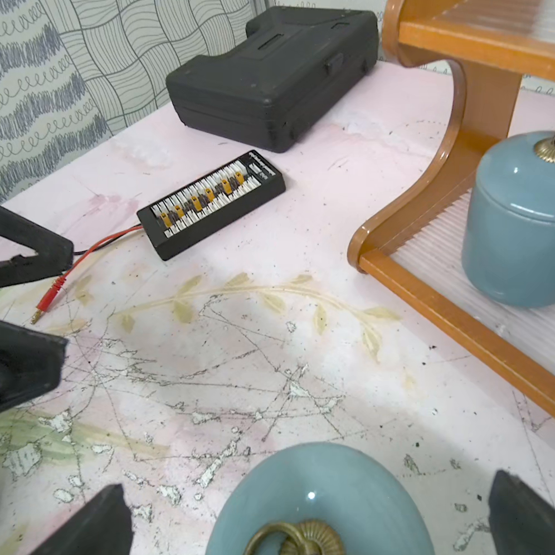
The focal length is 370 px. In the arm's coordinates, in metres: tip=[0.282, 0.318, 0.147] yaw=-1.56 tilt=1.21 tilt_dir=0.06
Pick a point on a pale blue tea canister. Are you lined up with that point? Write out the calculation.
Pale blue tea canister: pixel (321, 551)
Going straight down, the gripper lands at: (324, 535)
Error right in the image: about -0.001 m
Error up in the image: about -0.005 m
Image right, in the arm's axes = (cos(yaw), sin(yaw)) = (cos(-1.56), sin(-1.56)) = (0.011, -1.000)
Image up, in the arm's axes = (-sin(yaw), cos(yaw)) = (1.000, 0.011)
Move = error right * image right + error up * image up = -0.001 * (0.011, -1.000) + (-0.005) * (1.000, 0.011) = (-0.005, 0.001) m
New position = tip + move = (0.282, 0.318) + (-0.005, 0.001) = (0.277, 0.319) m
Length of the move = sqrt((-0.005)^2 + 0.001^2) = 0.005 m
Lined up (within 0.02 m)? 0.005 < 0.02, so yes
